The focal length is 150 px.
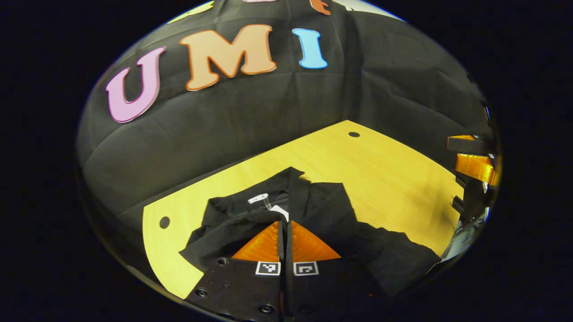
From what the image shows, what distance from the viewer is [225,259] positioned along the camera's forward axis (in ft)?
0.204

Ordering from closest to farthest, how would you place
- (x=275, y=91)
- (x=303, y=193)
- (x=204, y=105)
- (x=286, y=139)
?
(x=303, y=193)
(x=204, y=105)
(x=275, y=91)
(x=286, y=139)

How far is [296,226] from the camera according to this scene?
0.410ft

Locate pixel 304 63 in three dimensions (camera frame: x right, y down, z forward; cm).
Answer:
(7.7, -47.7, 45.6)

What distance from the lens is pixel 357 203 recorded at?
0.997 feet

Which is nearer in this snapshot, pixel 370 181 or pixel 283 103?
pixel 370 181

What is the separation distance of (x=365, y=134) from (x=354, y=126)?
0.337 ft

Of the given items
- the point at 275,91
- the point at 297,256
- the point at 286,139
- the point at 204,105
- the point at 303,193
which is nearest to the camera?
the point at 297,256

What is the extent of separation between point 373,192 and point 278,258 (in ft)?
1.132

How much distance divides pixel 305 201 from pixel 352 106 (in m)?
0.738

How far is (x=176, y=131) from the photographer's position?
0.368 metres

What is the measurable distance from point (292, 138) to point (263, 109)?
220mm

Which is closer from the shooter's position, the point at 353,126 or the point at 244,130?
the point at 244,130

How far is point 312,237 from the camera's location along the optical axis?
0.105 meters

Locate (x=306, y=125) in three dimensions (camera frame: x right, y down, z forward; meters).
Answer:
(0.095, -0.198, 0.650)

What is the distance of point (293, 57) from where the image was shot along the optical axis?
0.418m

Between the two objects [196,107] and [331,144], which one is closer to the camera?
[196,107]

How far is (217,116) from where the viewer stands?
426mm

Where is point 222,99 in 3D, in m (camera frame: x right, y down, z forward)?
(-0.216, -0.242, 0.399)

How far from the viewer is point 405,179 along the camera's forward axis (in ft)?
1.092

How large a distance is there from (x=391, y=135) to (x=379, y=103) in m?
0.207

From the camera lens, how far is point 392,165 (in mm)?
395

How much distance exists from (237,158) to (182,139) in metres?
0.242
